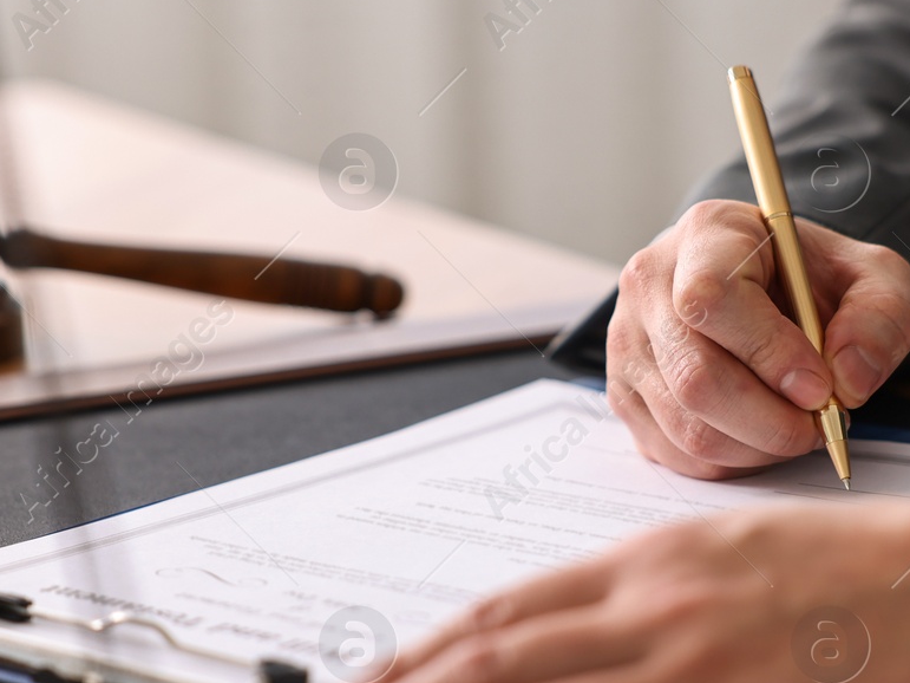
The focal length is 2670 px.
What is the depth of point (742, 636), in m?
0.650
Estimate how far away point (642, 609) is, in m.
0.656
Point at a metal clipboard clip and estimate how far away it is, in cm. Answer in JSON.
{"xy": [113, 655], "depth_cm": 69.0}
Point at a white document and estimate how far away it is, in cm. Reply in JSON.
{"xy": [373, 532], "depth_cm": 78.0}
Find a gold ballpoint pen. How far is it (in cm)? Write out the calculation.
Position in the image: (784, 242)
Edge pixels: (735, 65), (849, 485)
Size in the image = sqrt((849 - 735)^2 + (485 - 65)^2) = 435 px
Physical size: about 14.0 cm
Distance from the camera = focal length * physical size / size in the image = 2670 * 14.0 / 435 = 85.9 cm
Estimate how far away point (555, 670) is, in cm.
65.2
